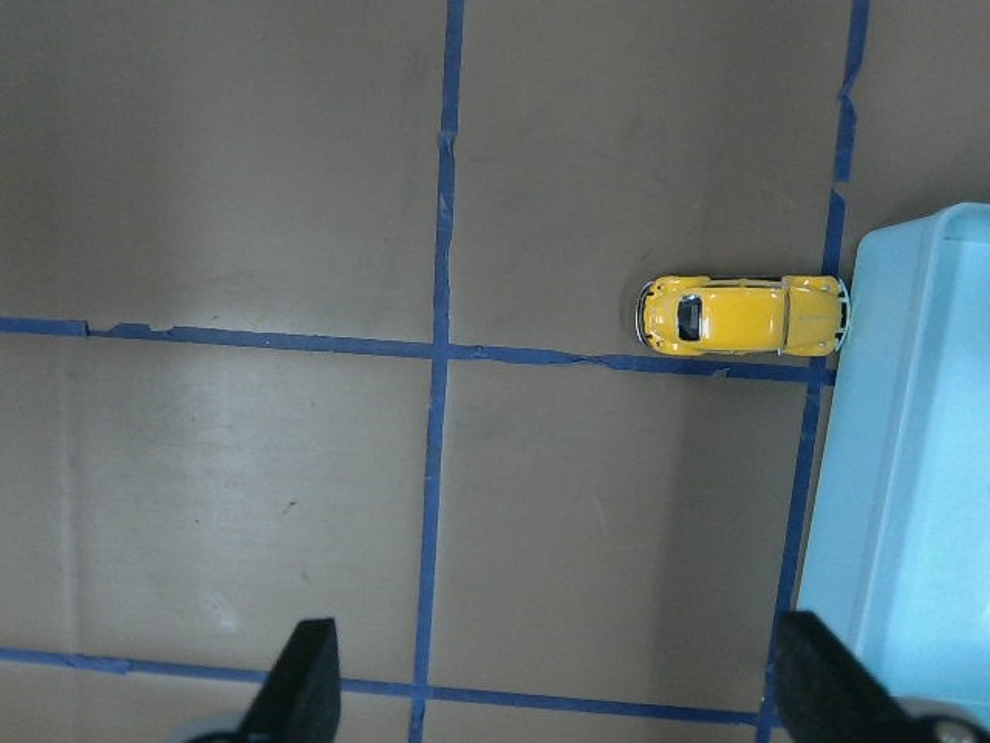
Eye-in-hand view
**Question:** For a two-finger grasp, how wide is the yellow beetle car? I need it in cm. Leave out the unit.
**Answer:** 4

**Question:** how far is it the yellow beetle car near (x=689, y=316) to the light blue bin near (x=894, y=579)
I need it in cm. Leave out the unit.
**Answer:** 23

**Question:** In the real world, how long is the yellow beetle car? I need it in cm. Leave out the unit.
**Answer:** 12

